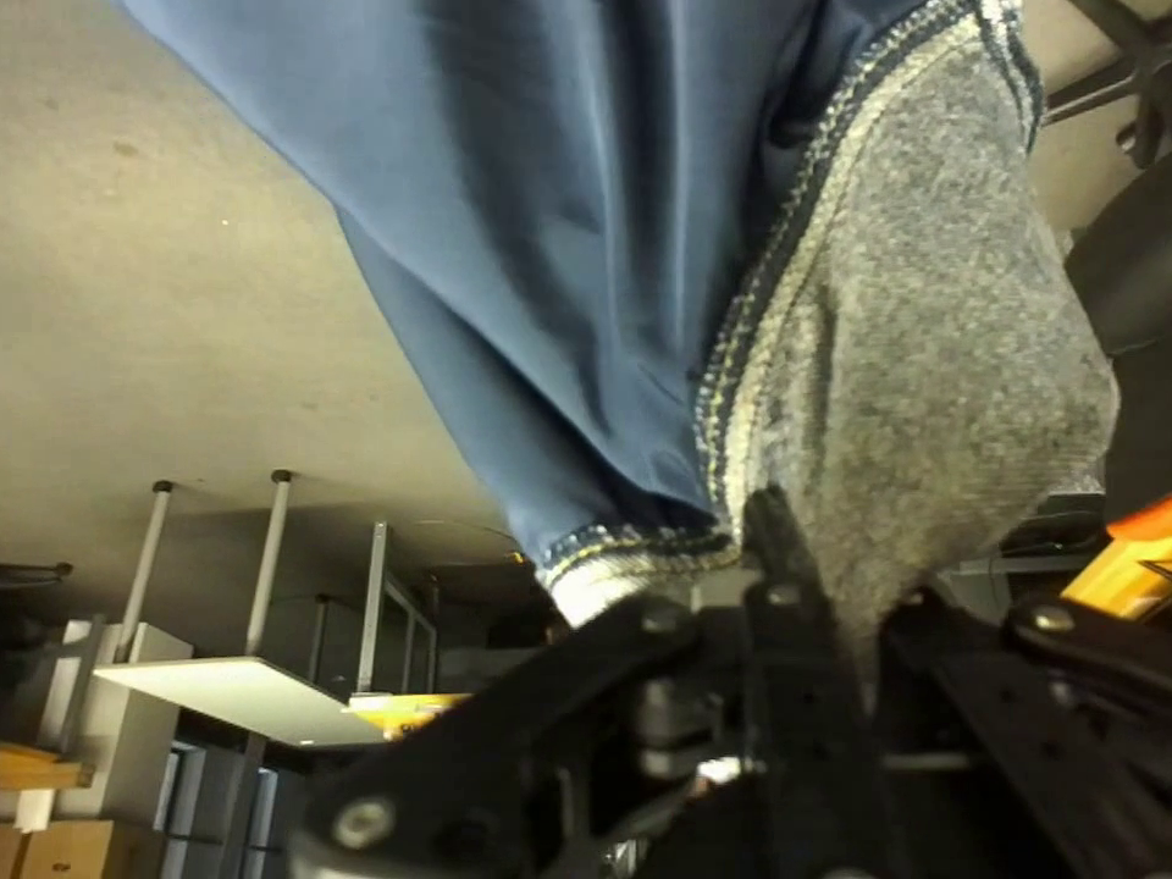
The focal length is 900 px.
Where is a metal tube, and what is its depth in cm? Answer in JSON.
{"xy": [283, 474], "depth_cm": 339.0}
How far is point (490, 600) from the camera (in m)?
4.661
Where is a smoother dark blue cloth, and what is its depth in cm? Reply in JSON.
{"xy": [545, 144], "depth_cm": 21.8}
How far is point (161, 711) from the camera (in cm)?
469.6
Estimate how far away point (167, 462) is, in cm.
329.9
